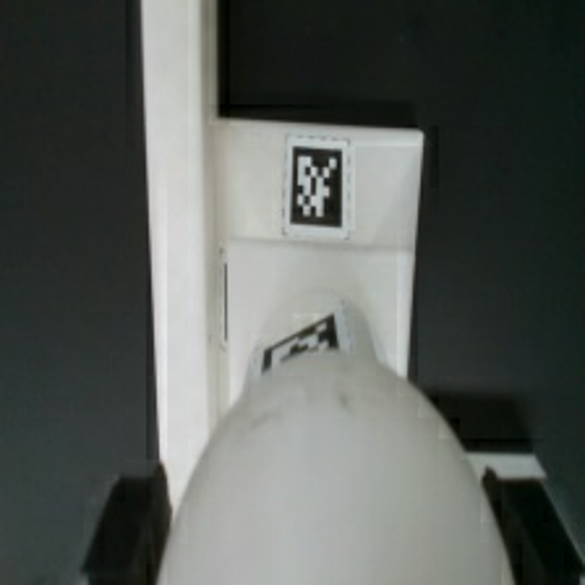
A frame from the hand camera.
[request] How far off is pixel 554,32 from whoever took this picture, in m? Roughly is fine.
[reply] 0.17 meters
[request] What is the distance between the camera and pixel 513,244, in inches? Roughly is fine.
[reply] 7 inches
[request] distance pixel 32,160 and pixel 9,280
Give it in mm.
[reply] 35 millimeters
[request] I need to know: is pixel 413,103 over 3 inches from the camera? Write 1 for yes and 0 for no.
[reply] 1
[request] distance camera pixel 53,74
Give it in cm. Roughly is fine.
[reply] 17 centimeters
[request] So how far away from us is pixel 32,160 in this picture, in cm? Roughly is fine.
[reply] 18 centimeters
